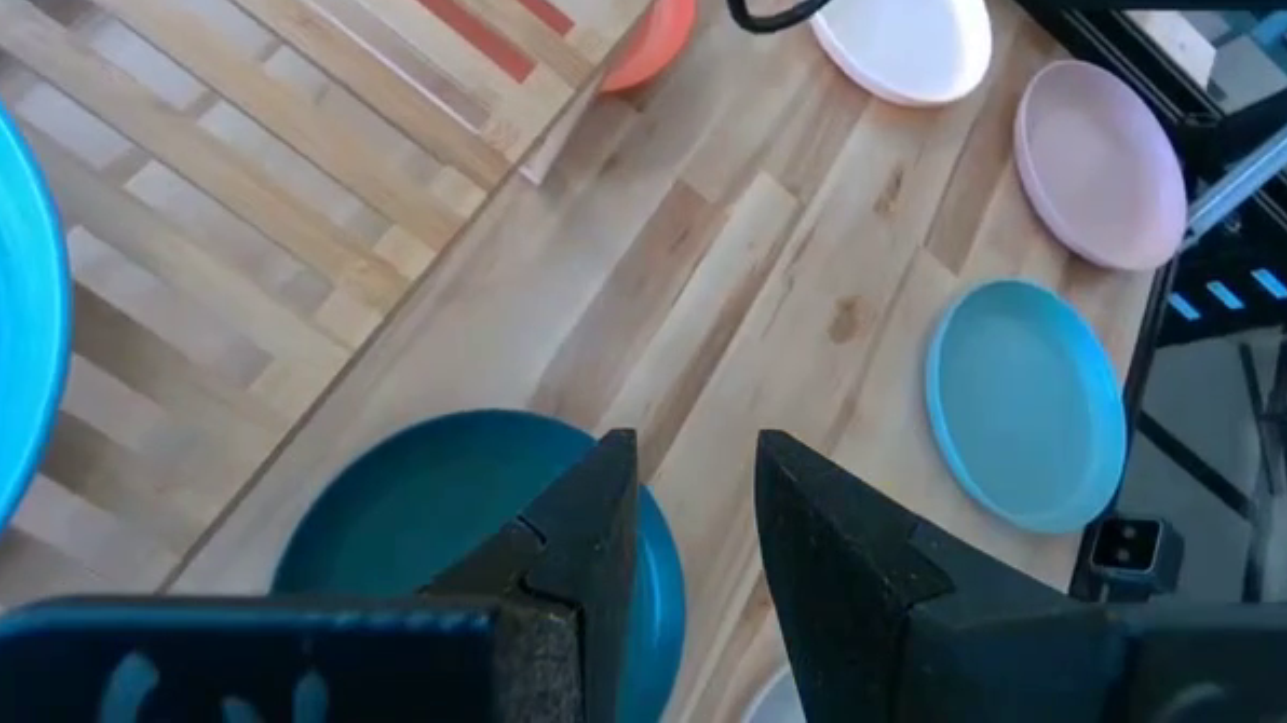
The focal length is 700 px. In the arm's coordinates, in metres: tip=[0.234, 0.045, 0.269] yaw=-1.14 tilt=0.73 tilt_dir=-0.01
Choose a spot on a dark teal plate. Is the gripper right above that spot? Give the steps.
Dark teal plate: at (443, 529)
Spot straight below the gripper: (470, 528)
Error right in the image: about -0.014 m
Error up in the image: about 0.000 m
Image right, in the arm's axes = (cos(yaw), sin(yaw)) = (cos(-1.14), sin(-1.14)) = (0.418, -0.909)
Image up, in the arm's axes = (-sin(yaw), cos(yaw)) = (0.909, 0.418)
Move = error right * image right + error up * image up = -0.014 * (0.418, -0.909) + 0.000 * (0.909, 0.418) = (-0.006, 0.013) m
Goal = tip + move = (0.234, 0.045) + (-0.006, 0.013) = (0.228, 0.058) m
Length of the move = sqrt((-0.006)^2 + 0.013^2) = 0.014 m
Lined up (within 0.02 m)? 0.014 < 0.02, so yes
